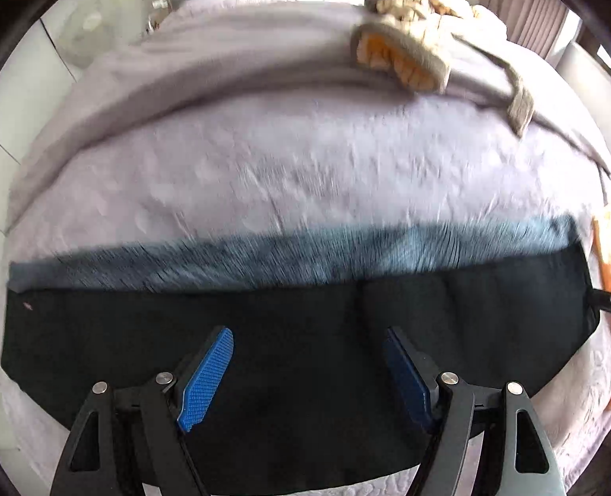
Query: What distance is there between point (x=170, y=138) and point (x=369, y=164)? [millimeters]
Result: Roughly 176 millimeters.
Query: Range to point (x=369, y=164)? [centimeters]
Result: About 15.9 centimeters from the camera.
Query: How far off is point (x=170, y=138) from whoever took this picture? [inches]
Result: The camera is 7.2 inches from point (x=170, y=138).
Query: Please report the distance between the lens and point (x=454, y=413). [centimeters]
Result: Its depth is about 4.9 centimeters.
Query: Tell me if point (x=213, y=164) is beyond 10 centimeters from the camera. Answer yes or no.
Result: Yes
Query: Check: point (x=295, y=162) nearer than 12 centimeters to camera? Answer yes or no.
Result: No
